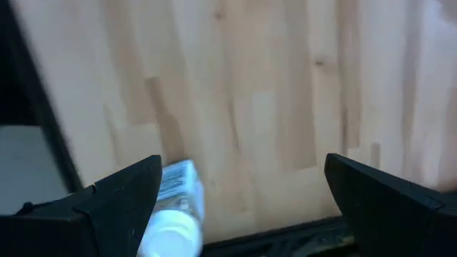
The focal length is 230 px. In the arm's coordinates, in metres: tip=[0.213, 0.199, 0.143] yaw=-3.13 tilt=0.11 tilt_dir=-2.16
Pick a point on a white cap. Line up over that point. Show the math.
White cap: pixel (172, 236)
Spot straight below the gripper: (228, 107)
Gap right in the picture: about -0.048 m
Gap up in the picture: about -0.073 m
Picture right, in the arm's axes = (cos(yaw), sin(yaw)) = (cos(-3.13), sin(-3.13)) = (-1.000, -0.012)
Picture up, in the arm's axes = (-sin(yaw), cos(yaw)) = (0.012, -1.000)
Move = gap right * picture right + gap up * picture up = -0.048 * (-1.000, -0.012) + (-0.073) * (0.012, -1.000) = (0.047, 0.074) m
Target = tip + move = (0.213, 0.199) + (0.047, 0.074) = (0.260, 0.273) m
Length of the move = sqrt(0.047^2 + 0.074^2) = 0.088 m
Lined up to begin with (within 0.02 m)? 0.088 >= 0.02, so no
